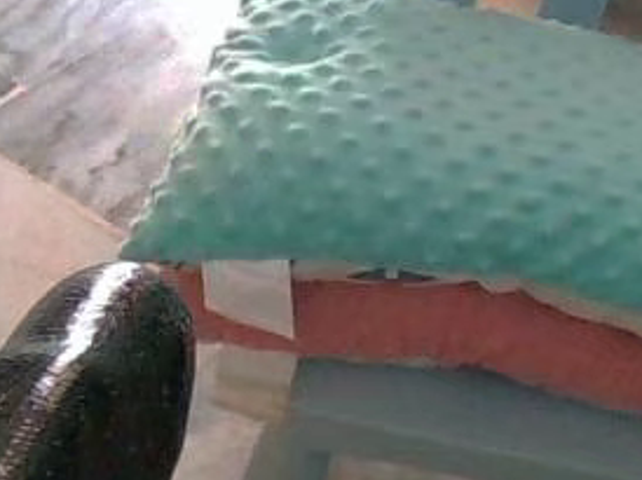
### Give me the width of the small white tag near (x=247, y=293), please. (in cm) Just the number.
4.9

